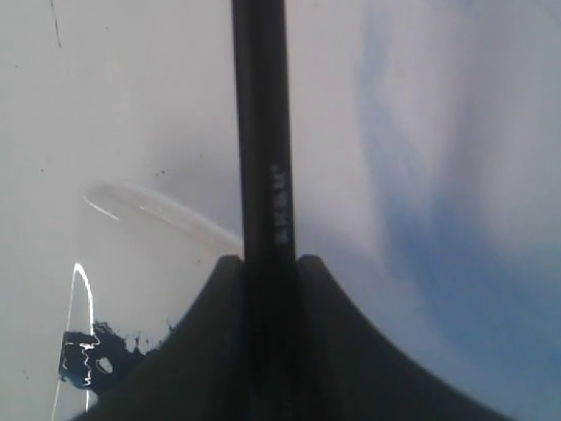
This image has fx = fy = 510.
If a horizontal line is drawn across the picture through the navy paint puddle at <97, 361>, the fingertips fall above it.
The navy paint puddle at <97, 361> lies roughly 16 centimeters from the fingertips.
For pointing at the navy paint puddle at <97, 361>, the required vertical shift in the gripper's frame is down.
